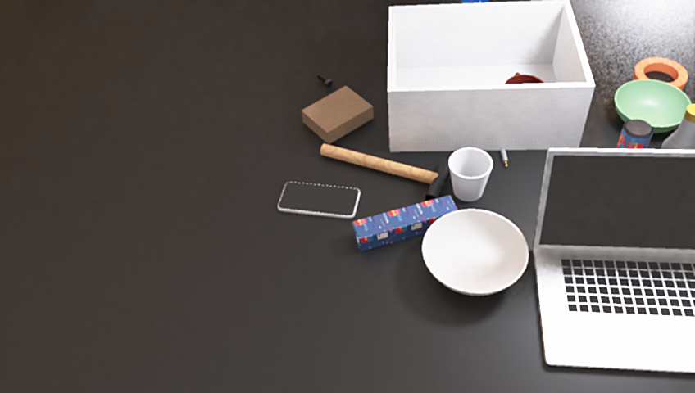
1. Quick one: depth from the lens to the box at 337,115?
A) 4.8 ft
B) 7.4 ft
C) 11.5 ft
A) 4.8 ft
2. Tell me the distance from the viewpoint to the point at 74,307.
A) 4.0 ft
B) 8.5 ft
A) 4.0 ft
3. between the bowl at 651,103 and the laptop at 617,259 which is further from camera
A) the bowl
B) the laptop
A) the bowl
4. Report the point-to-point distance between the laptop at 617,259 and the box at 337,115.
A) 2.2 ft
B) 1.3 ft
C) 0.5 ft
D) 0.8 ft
A) 2.2 ft
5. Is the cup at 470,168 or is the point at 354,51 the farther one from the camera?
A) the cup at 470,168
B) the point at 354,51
B) the point at 354,51
